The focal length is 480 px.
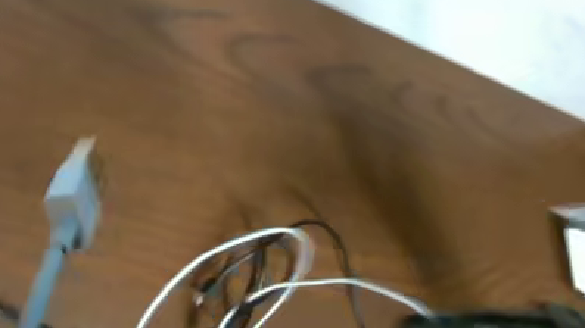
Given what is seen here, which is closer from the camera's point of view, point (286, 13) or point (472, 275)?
point (286, 13)

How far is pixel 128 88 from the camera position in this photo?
432 millimetres

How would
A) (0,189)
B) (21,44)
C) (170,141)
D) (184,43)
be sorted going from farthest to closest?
(184,43) > (170,141) > (21,44) > (0,189)

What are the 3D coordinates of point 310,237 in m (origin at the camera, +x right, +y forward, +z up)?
(0.018, 0.512, -0.079)

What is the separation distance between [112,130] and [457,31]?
0.48 metres

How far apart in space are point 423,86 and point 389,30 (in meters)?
0.09

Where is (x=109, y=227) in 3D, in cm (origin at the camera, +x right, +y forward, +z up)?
(-15.4, 39.3, -5.3)

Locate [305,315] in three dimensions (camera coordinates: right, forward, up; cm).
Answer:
(1.3, 48.7, -15.6)

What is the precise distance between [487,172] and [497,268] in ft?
0.46

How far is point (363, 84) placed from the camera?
2.014ft

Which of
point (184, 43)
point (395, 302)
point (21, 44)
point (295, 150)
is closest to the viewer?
point (21, 44)

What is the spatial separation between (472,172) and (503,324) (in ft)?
1.54

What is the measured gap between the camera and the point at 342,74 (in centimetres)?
59.7

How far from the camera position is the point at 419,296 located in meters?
0.59

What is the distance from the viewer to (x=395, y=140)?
626 millimetres

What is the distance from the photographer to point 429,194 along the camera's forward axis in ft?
2.10

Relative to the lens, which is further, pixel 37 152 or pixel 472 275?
pixel 472 275

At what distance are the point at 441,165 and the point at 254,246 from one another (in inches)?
12.72

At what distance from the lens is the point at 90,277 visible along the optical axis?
1.231 ft

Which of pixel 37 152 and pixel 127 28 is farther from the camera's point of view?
pixel 127 28

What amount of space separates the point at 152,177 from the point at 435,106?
1.417ft

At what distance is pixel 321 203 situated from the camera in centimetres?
53.2

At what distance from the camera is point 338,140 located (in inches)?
22.38
